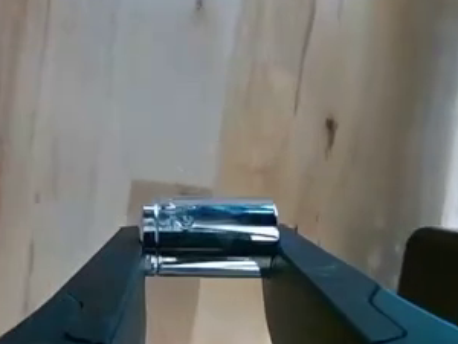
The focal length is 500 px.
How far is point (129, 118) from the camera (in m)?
0.23
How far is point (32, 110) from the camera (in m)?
0.22
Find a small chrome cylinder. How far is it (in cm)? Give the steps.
Location: (209, 237)
Endpoints: (140, 236), (278, 239)
Span in the image = sqrt((278 - 140)**2 + (239 - 236)**2) = 138 px
Physical span ~ 2.6 cm
Distance = focal length * physical span / span in the image = 500 * 2.6 / 138 = 9.4 cm
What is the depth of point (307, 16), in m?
0.27
